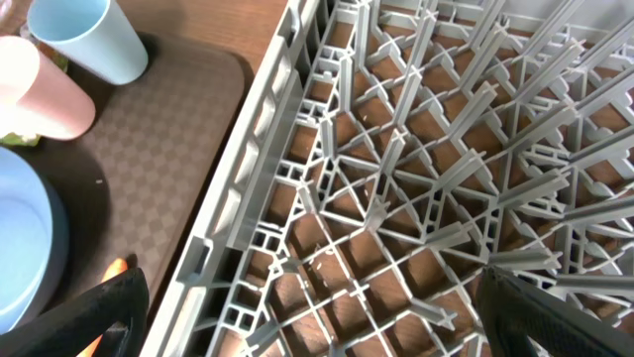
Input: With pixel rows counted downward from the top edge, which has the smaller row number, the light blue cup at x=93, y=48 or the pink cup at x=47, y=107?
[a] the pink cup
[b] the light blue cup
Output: [b]
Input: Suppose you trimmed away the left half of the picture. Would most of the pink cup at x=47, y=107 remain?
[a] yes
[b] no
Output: [b]
